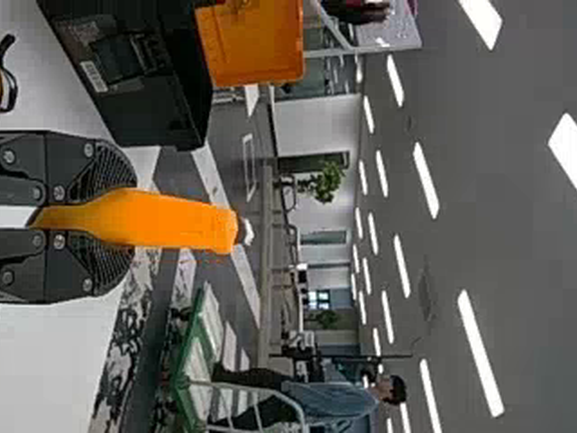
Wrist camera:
**How far is the spot at (514, 85) from where the picture was taken?**
3.37 meters

**Where along the depth axis is the spot at (177, 94), counting from the camera?**
0.55 meters

**depth from camera for the spot at (455, 354)**
5.13 meters

**How much more distant from the viewpoint is the spot at (381, 139) than the spot at (240, 210)?**
3.18 meters

